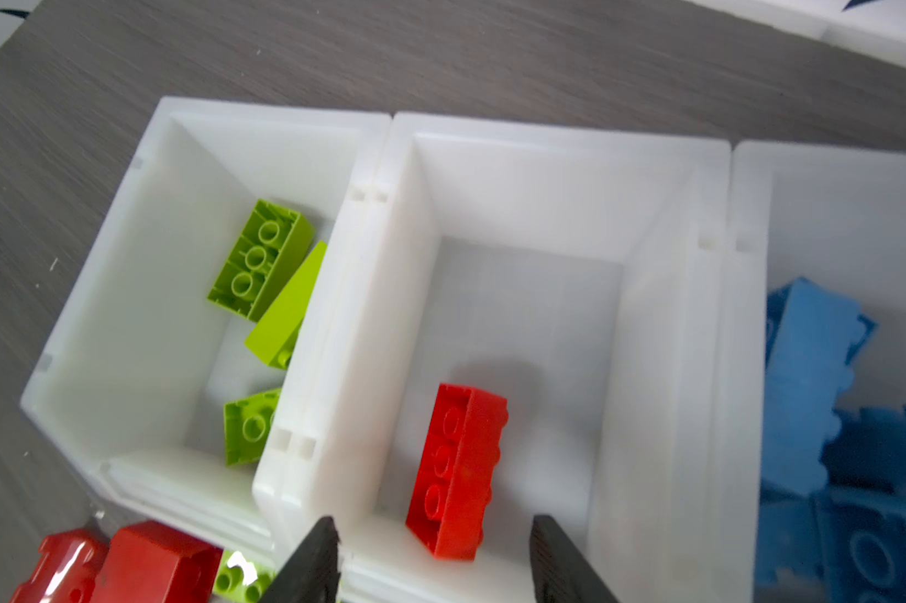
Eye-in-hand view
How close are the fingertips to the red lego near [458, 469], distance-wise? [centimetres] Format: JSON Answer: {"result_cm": 5.7}
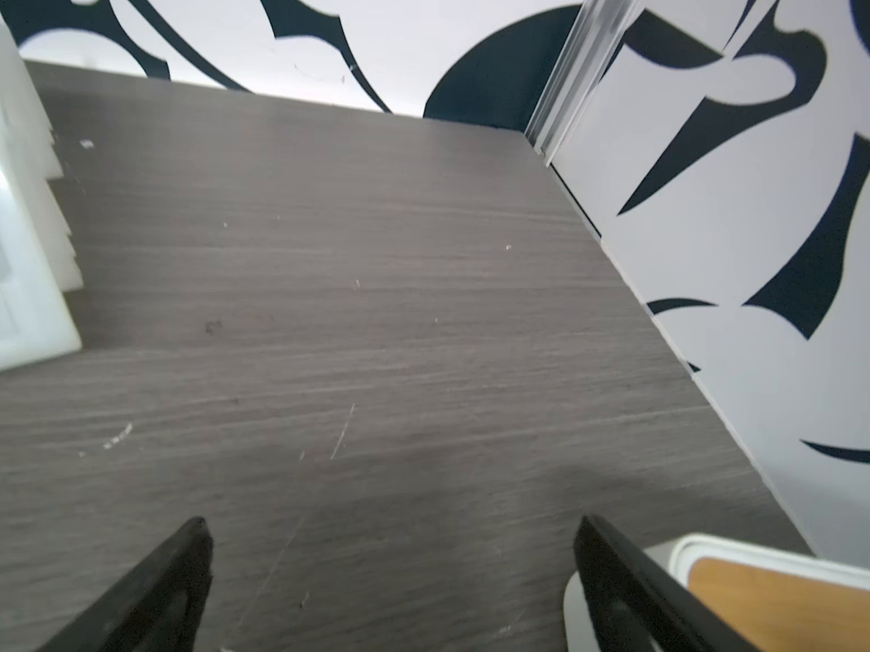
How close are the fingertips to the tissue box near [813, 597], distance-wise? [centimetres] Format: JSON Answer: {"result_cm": 13.8}
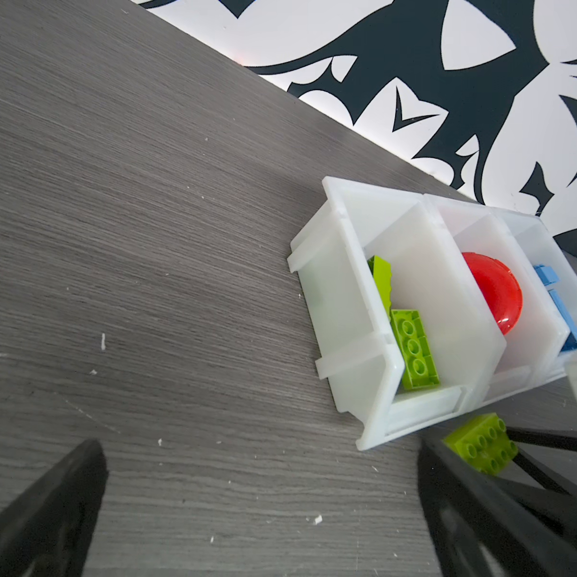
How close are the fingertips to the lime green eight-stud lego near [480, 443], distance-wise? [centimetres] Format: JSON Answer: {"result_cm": 23.7}
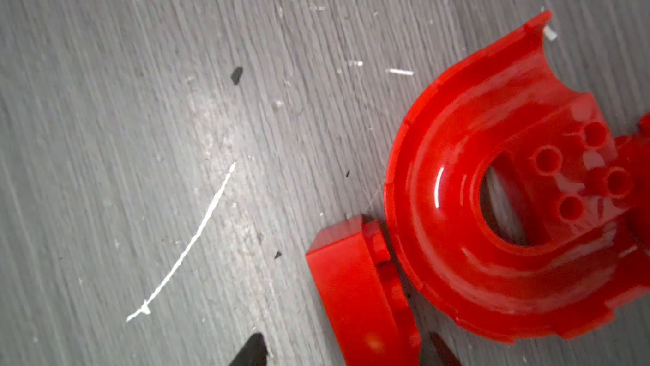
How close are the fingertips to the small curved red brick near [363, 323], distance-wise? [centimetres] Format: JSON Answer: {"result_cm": 0.9}
